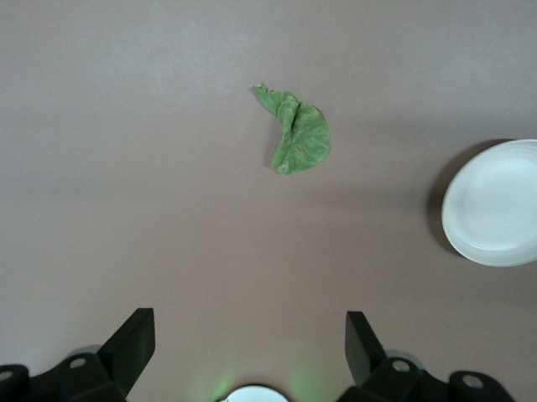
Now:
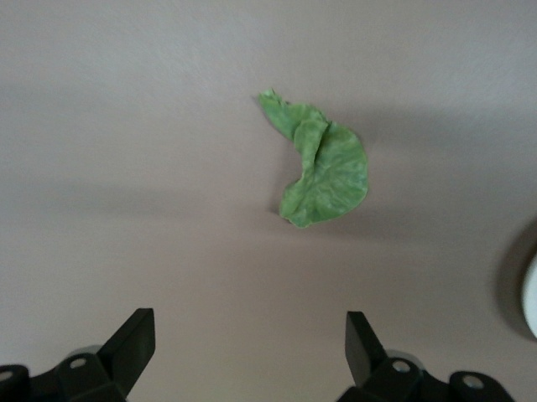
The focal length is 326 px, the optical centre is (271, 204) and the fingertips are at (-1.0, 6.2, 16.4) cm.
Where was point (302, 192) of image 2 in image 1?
[284, 149]
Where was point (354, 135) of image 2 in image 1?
[316, 109]
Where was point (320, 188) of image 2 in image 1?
[296, 147]
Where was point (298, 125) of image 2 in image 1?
[279, 105]
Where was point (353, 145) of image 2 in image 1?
[316, 116]
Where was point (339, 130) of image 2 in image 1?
[306, 107]
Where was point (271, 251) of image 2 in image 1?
[266, 194]
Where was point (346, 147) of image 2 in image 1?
[312, 118]
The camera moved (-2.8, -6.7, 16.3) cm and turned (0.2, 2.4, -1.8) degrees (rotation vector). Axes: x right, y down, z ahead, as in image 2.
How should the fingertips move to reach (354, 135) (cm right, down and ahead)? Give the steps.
In image 1: (316, 109)
Lens distortion: small
Corrected for the turn = (316, 109) rotated by (-0.2, -2.4, 1.8) degrees = (305, 112)
Disparity in x = 305 - 354 = -49 px
Pixels from centre = 305 - 271 = 34 px
Depth = (focal length × move right - pixels from centre × move ahead) / disparity = (326 × (-2.8) - 34 × 16.3) / (-49) = (-912.8 - 554.2) / (-49) = -1467 / (-49) = 29.9 cm
Right of the camera = (x - centre x) × depth / focal length = (354 - 271) × 29.9 / 326 = 7.6 cm
Down from the camera = (y - centre y) × depth / focal length = (135 - 204) × 29.9 / 326 = -6.3 cm
From the fingertips = (right, down, depth) - fingertips = (7.6, -6.3, 29.9) - (-1.0, 6.2, 16.4) = (8.6, -12.5, 13.5) cm
Between the fingers? no
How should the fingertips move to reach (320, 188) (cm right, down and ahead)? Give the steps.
In image 1: (296, 147)
Lens distortion: small
Corrected for the turn = (296, 147) rotated by (-0.2, -2.4, 1.8) degrees = (284, 149)
Disparity in y = 149 - 188 = -39 px
Pixels from centre = 149 - 204 = -55 px
Depth = (focal length × move down - pixels from centre × move ahead) / disparity = (326 × (-6.7) - (-55) × 16.3) / (-39) = (-2184.2 - (-896.5)) / (-39) = -1287.7 / (-39) = 33.0 cm
Right of the camera = (x - centre x) × depth / focal length = (320 - 271) × 33.0 / 326 = 5.0 cm
Down from the camera = (y - centre y) × depth / focal length = (188 - 204) × 33.0 / 326 = -1.6 cm
From the fingertips = (right, down, depth) - fingertips = (5.0, -1.6, 33.0) - (-1.0, 6.2, 16.4) = (6.0, -7.8, 16.6) cm
Between the fingers? no
